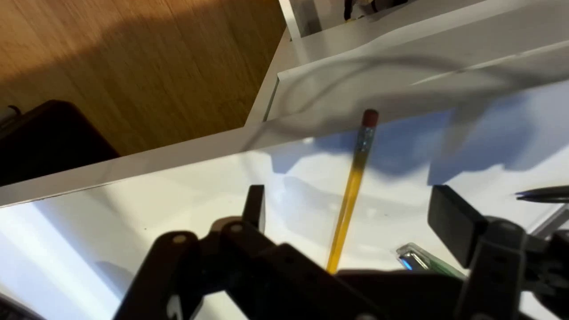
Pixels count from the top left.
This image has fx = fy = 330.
When you look at this photo, can you tell me which of the two, pixel (302, 133) or pixel (79, 67), is positioned farther away from the camera that took it?
[A] pixel (302, 133)
[B] pixel (79, 67)
[B] pixel (79, 67)
If I'm looking through this camera, how far away is pixel (275, 194)?
[A] 29 centimeters
[B] 20 centimeters
[B] 20 centimeters
What's the camera's distance to pixel (299, 124)?
[A] 13 centimeters
[B] 27 centimeters
[C] 19 centimeters
[C] 19 centimeters
